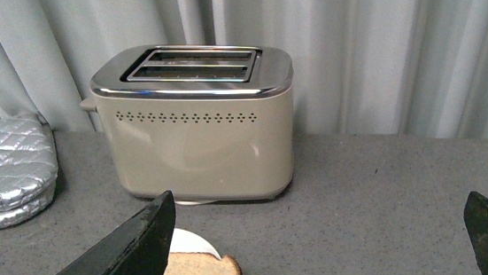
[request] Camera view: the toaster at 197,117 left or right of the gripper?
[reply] Should be left.
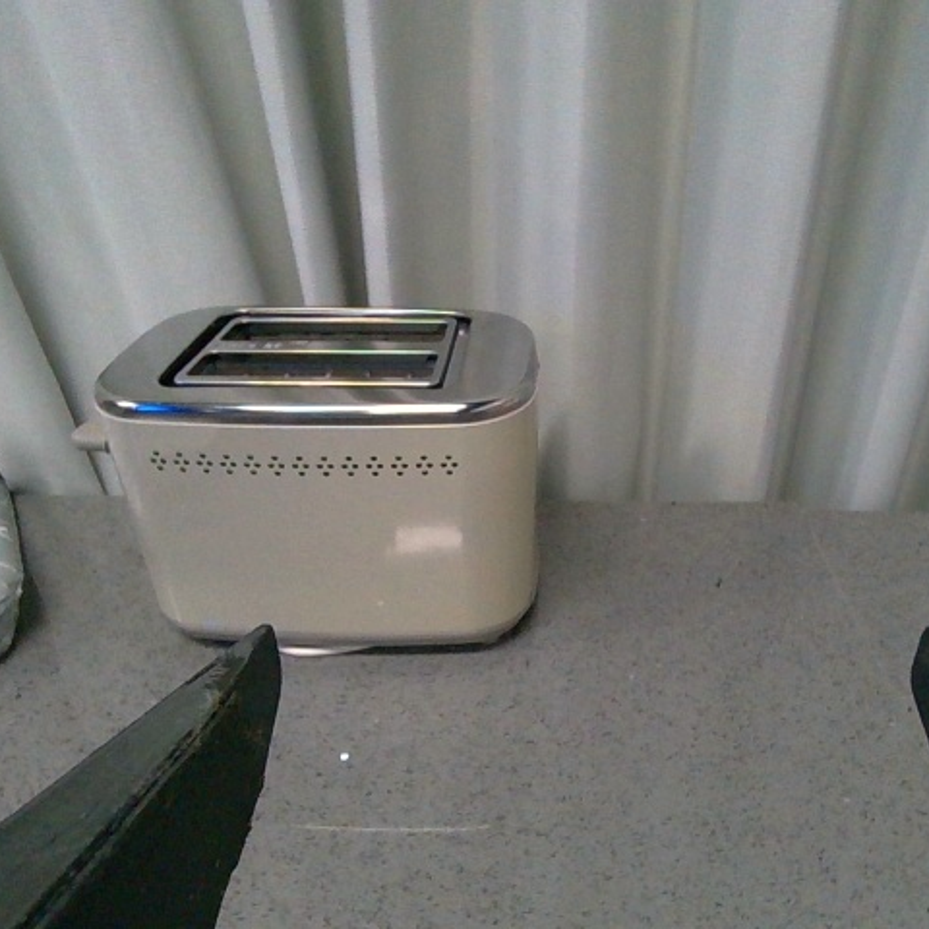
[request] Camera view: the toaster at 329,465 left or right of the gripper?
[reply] Should be left.
